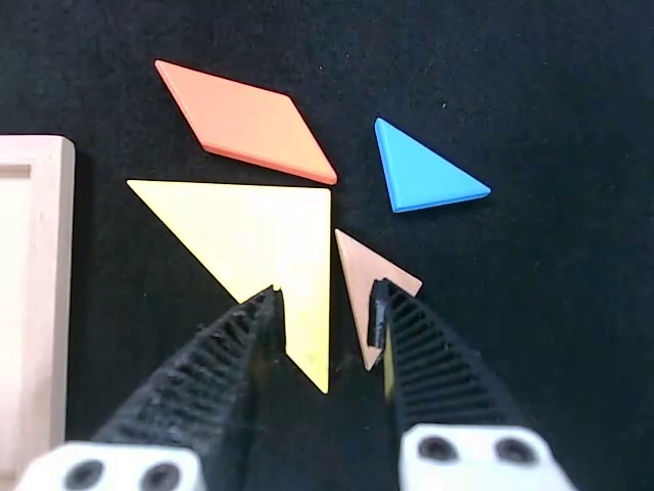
Comparing how far the surface at (146, 435) and the surface at (614, 328) are from the camera, the nearer is the surface at (146, 435).
Comparing how far the surface at (200, 348) and the surface at (503, 294) are from the camera, the farther is the surface at (503, 294).
The camera sees the surface at (502, 287) at a depth of 0.168 m.
The estimated depth of the surface at (75, 74) from the camera is 0.170 m.
The segment joining the surface at (503, 294) and the surface at (200, 348) has a length of 0.112 m.
